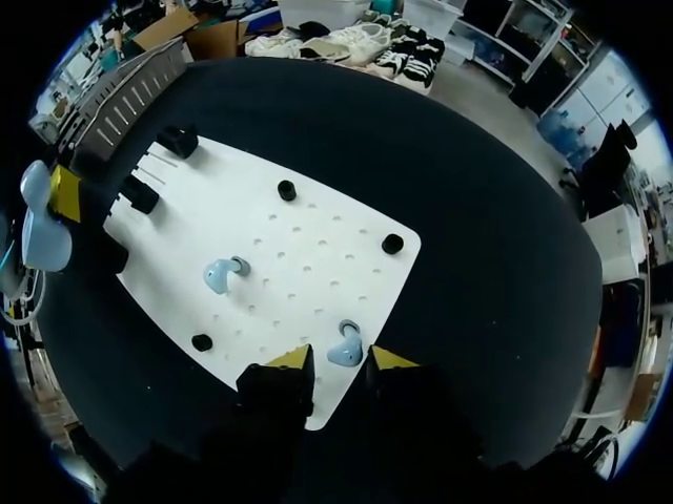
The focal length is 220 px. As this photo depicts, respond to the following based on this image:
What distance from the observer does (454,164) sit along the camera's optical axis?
17.6 centimetres

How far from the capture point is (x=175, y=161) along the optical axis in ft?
0.500

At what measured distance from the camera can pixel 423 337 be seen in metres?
0.144

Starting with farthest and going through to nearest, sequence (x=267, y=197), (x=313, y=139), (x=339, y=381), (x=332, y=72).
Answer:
(x=332, y=72) > (x=313, y=139) > (x=267, y=197) > (x=339, y=381)

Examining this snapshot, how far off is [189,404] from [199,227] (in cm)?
14.6

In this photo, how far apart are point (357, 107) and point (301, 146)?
7.7cm

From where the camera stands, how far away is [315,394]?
12.5cm

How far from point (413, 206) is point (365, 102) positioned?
12.9 centimetres

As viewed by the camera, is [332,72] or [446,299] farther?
[332,72]

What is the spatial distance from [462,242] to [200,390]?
0.240 m

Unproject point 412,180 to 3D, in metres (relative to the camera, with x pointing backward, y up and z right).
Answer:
(-0.168, 0.069, 0.059)

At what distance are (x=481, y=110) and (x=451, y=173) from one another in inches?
75.82

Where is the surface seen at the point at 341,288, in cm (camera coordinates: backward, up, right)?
(-13.9, -1.6, 0.0)

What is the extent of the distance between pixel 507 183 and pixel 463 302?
148 mm

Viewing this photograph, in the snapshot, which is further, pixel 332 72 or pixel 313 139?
pixel 332 72

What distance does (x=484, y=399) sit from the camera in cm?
13.5

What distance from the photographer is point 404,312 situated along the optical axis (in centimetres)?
14.6

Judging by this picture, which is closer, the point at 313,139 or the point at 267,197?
the point at 267,197

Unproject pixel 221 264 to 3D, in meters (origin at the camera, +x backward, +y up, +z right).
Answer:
(-0.109, 0.000, -0.065)

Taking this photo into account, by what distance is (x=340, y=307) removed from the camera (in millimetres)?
137

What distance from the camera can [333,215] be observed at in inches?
5.83

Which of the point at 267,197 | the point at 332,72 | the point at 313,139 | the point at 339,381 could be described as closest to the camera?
the point at 339,381

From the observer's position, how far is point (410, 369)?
3.37 inches
